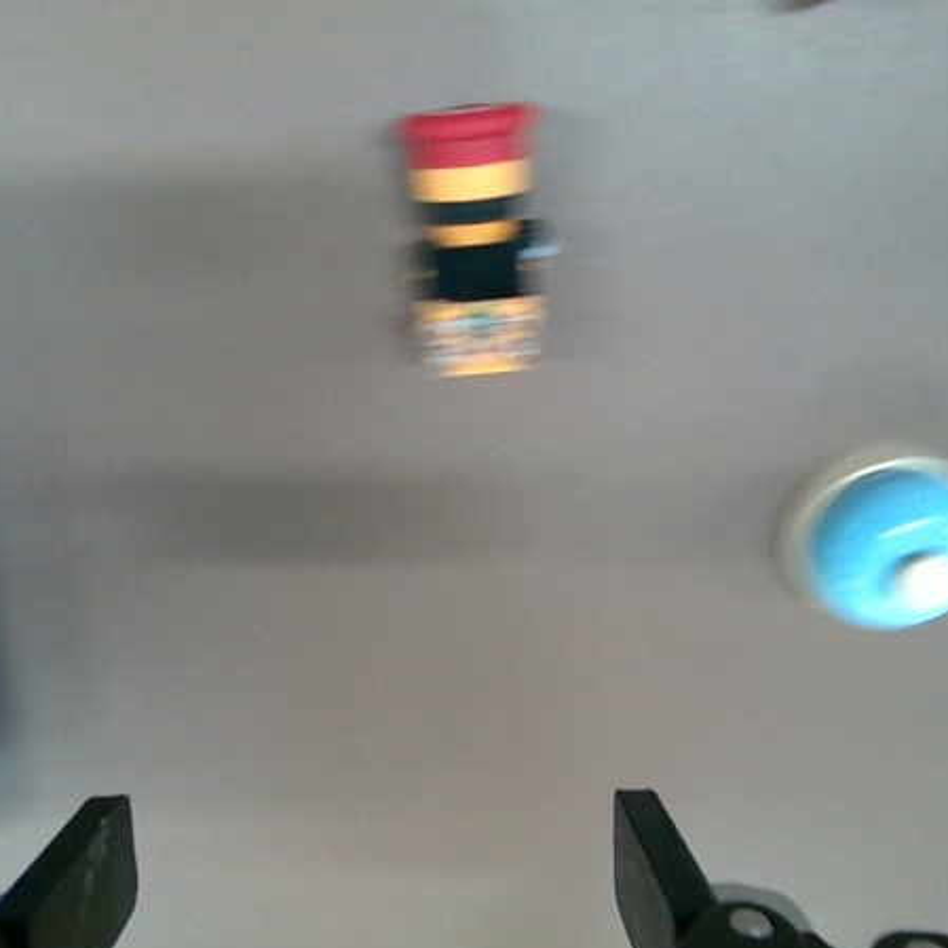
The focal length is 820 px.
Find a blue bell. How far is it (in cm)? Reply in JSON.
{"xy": [887, 535], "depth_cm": 27.0}
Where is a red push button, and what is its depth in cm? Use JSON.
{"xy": [476, 237], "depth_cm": 24.0}
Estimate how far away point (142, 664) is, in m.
0.342
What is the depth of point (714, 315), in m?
0.274
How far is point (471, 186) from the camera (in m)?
0.232
